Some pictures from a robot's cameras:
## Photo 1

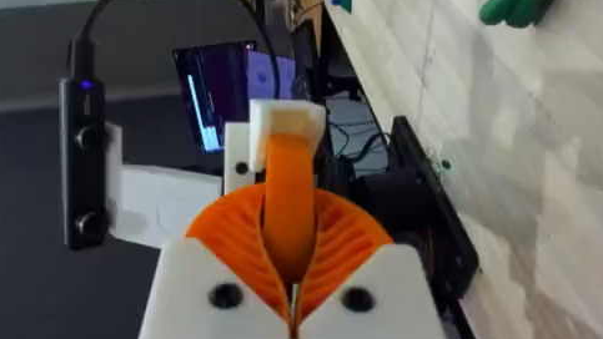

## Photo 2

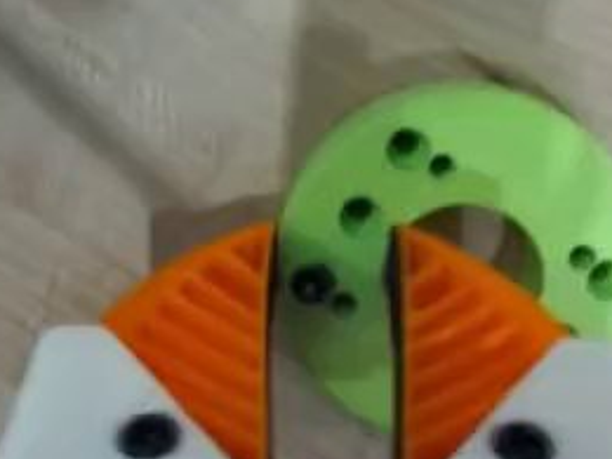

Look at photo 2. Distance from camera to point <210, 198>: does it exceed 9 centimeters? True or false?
true
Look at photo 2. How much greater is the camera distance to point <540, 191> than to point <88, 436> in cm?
5 centimeters
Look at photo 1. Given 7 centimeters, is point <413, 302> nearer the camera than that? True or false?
false
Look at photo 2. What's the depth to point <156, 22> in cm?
20 centimeters
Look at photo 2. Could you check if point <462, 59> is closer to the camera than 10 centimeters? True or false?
false
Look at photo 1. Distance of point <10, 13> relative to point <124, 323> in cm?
226 centimeters
